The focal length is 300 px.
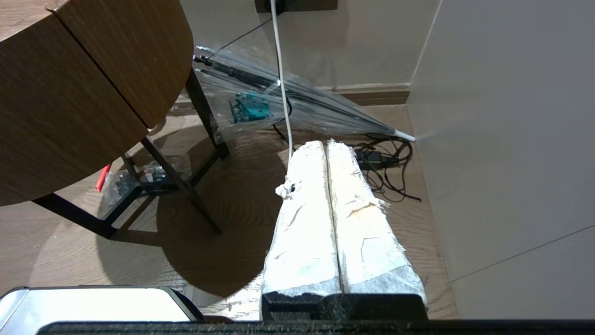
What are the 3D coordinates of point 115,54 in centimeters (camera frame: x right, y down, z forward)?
(-17.0, -10.8, 27.6)

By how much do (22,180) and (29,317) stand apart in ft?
0.897

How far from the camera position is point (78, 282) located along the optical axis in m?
0.692

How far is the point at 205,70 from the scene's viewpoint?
0.727m

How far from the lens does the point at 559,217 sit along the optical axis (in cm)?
34.4

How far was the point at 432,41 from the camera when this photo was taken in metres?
0.668

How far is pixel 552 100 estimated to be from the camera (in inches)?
13.61

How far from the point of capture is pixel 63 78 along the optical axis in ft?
0.813

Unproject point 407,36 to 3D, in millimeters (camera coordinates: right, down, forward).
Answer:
(257, -315, 692)

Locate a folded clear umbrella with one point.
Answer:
[297, 100]

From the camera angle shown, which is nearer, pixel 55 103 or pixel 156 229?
pixel 55 103

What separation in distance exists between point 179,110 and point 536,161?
0.874 meters

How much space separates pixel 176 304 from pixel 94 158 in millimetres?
230

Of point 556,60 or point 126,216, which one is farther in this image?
point 126,216

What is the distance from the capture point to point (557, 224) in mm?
348

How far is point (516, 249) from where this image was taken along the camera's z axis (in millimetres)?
420

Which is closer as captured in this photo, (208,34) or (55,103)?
(55,103)

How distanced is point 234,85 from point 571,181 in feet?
2.154
